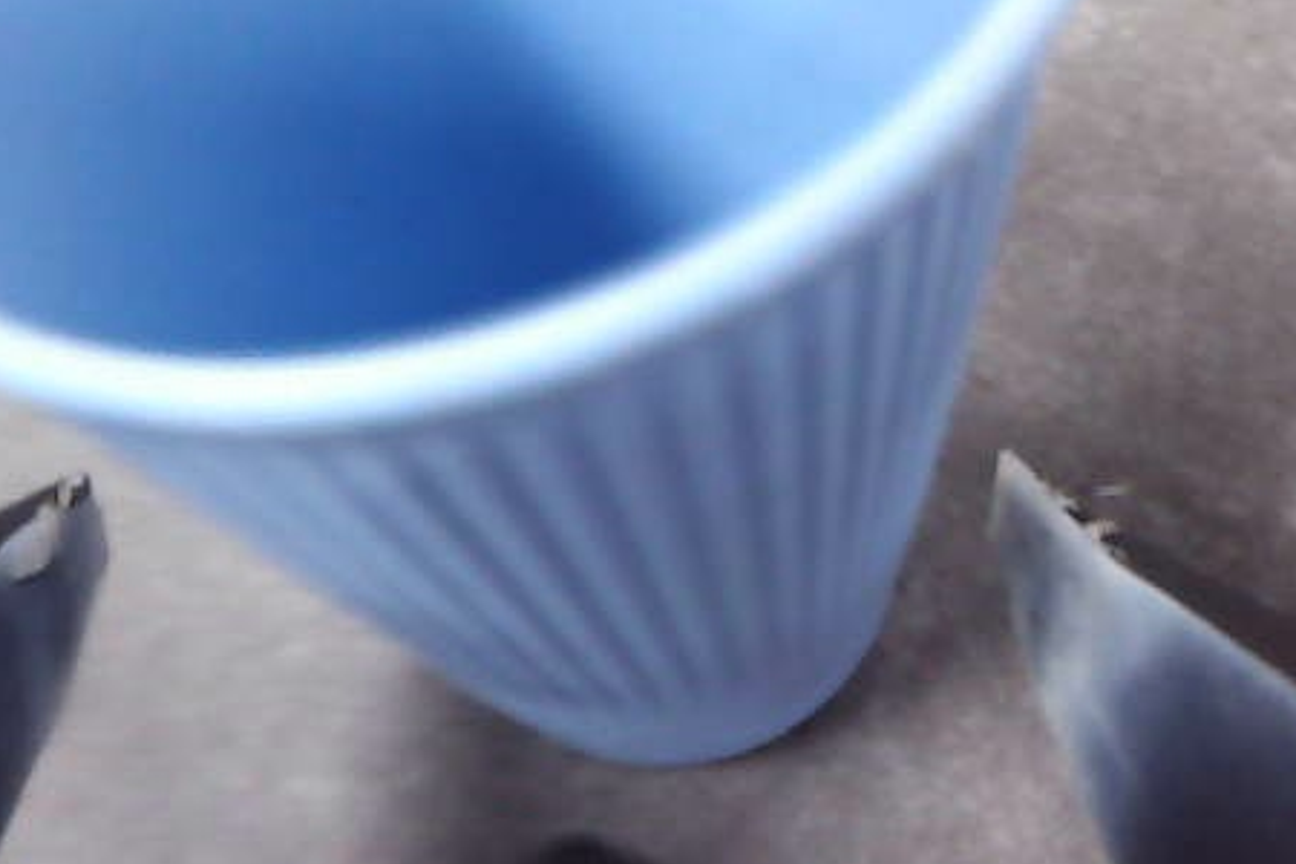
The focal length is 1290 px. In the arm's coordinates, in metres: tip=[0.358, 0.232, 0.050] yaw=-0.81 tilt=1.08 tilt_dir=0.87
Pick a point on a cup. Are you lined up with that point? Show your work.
Cup: pixel (427, 64)
Spot straight below the gripper: (608, 651)
Error right in the image ≈ -0.009 m
Error up in the image ≈ 0.036 m
Image right, in the arm's axes = (cos(yaw), sin(yaw)) = (cos(-0.81), sin(-0.81)) = (0.689, -0.724)
Image up, in the arm's axes = (-sin(yaw), cos(yaw)) = (0.724, 0.689)
Move = error right × image right + error up × image up = -0.009 × (0.689, -0.724) + 0.036 × (0.724, 0.689) = (0.020, 0.031) m
New position = tip + move = (0.358, 0.232) + (0.020, 0.031) = (0.378, 0.263) m
Distance to move = √(0.020² + 0.031²) = 0.037 m
Lined up (within 0.02 m)? 0.037 ≥ 0.02, so no
